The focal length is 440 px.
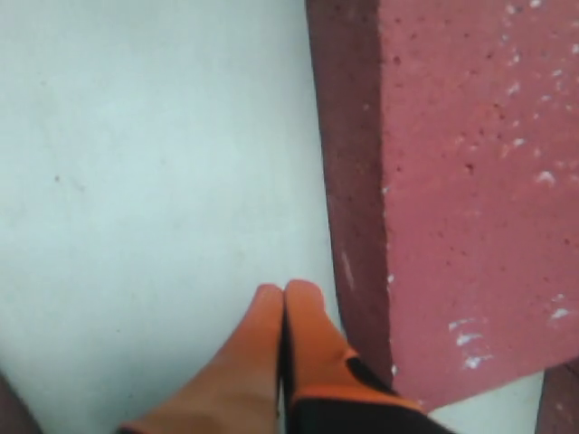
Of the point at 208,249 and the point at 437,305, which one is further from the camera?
the point at 208,249

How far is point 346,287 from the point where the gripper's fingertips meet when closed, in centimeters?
5.3

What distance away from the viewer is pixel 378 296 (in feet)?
0.449

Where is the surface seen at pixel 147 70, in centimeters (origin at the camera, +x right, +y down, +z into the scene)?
(-4.2, -3.8, 13.3)

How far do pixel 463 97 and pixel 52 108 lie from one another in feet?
0.370

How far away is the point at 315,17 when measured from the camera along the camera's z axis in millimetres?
134

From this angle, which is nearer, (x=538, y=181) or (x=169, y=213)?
(x=538, y=181)

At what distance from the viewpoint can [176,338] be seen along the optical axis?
17.3cm

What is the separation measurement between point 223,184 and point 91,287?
5.7 cm

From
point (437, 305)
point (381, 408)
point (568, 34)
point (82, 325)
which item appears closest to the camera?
point (381, 408)

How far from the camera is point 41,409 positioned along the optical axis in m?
0.167

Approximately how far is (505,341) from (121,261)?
0.134 m

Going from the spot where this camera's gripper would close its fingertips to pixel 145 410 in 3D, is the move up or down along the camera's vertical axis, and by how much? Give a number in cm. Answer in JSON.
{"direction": "down", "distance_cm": 5.3}

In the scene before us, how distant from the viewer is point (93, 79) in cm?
13.0

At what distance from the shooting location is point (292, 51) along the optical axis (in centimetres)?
14.3

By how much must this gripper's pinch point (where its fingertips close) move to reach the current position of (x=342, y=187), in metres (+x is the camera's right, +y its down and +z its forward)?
(0.018, -0.035, 0.026)

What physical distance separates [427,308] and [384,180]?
1.86 inches

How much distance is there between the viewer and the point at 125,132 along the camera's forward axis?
13.8cm

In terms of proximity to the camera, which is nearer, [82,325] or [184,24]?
[184,24]

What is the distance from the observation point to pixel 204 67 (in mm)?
137

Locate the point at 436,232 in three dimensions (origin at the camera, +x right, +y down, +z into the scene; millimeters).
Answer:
(41, 10, 126)

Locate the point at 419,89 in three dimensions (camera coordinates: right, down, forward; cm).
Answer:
(3.1, -2.6, 10.7)

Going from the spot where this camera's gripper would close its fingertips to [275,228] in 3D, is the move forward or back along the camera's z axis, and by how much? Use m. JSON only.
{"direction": "forward", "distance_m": 0.046}

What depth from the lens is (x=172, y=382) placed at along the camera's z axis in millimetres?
180

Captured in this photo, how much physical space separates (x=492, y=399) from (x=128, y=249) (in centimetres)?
21.2

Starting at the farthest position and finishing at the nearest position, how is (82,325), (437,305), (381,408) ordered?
(82,325) > (437,305) > (381,408)

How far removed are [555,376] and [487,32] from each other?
0.689ft
